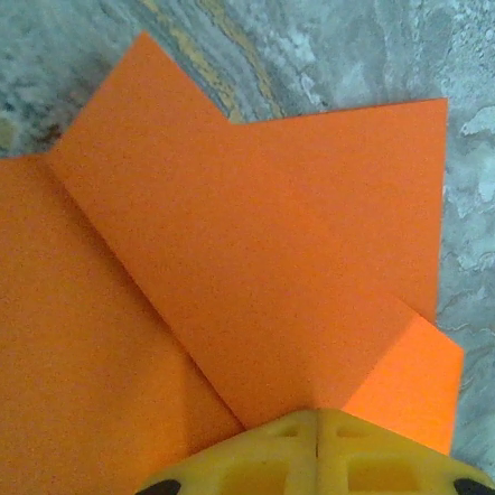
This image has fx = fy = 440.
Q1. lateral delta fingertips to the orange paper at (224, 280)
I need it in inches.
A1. left: 0.5

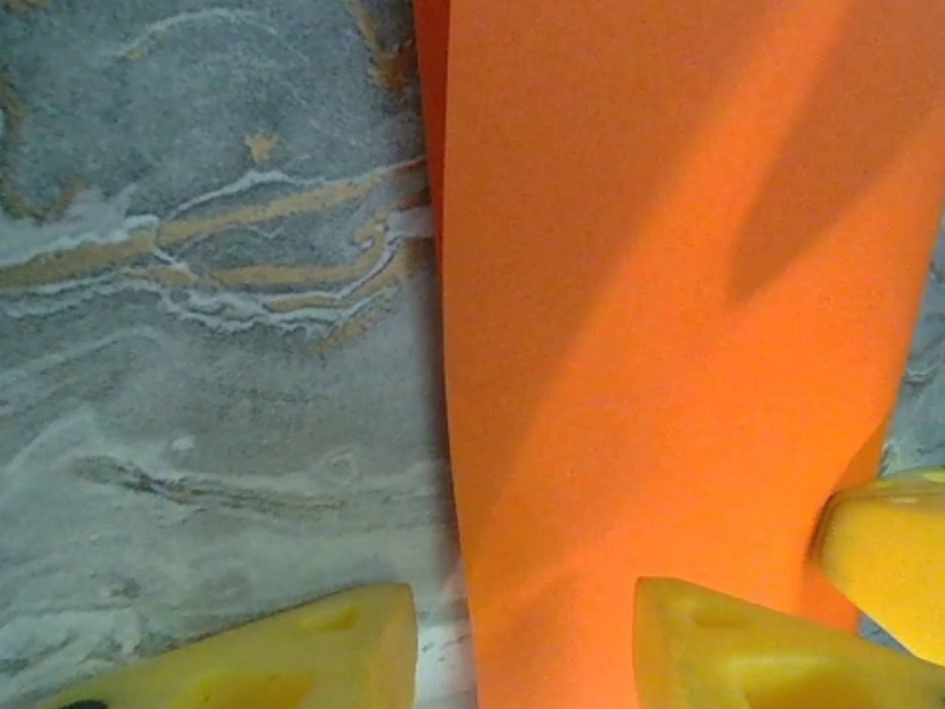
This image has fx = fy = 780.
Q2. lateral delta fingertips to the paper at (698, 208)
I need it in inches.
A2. right: 0.9

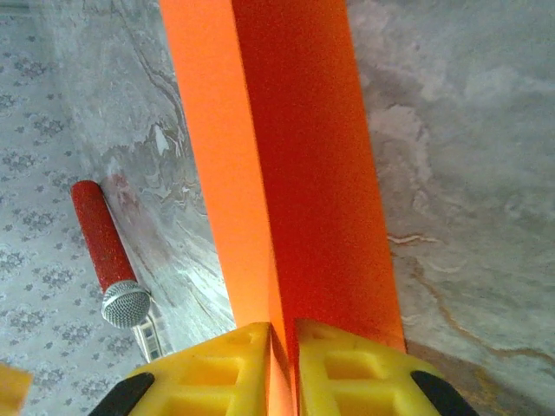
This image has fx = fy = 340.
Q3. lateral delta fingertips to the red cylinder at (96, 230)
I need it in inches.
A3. left: 9.1

